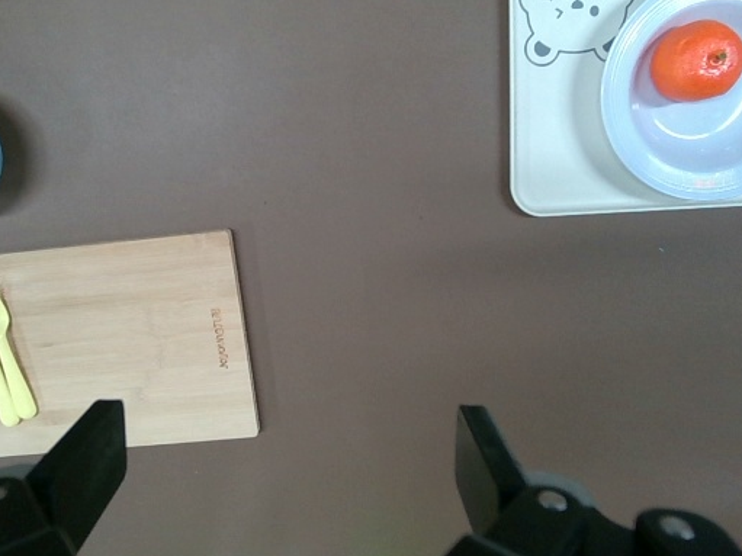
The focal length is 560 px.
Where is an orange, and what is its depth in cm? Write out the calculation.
Location: (697, 58)
Opposite edges: (698, 21), (698, 99)
Span in pixels = 99 - 21 = 78 px
Actual span ≈ 7.3 cm
Distance = focal length × actual span / span in pixels = 560 × 7.3 / 78 = 52.4 cm
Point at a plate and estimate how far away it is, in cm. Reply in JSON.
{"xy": [718, 148], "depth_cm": 57.4}
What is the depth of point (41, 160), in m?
0.602
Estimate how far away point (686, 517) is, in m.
0.097
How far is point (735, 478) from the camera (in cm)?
63.7
